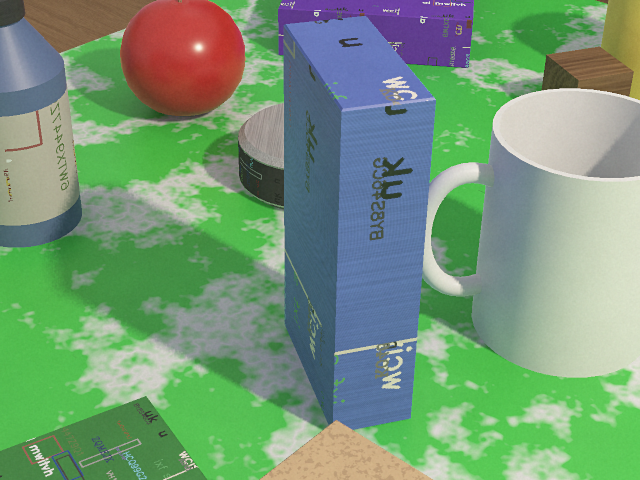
closer to camera (the point at (157, 87) vs the mug at pixel (555, 233))	The mug at pixel (555, 233)
the point at (233, 143) minus the point at (393, 471) depth	13.4 inches
the box at pixel (354, 216) compared to the point at (179, 31), nearer	The box at pixel (354, 216)
